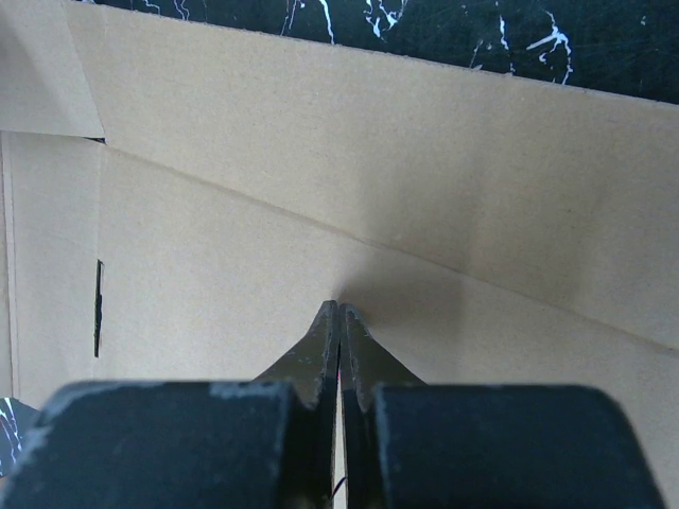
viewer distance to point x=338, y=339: 11.0 centimeters.
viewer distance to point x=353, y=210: 14.1 centimeters.
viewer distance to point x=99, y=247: 21.0 centimeters.
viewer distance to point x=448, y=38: 12.1 centimeters.
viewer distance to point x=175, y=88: 15.8 centimeters.
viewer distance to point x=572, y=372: 12.1 centimeters.
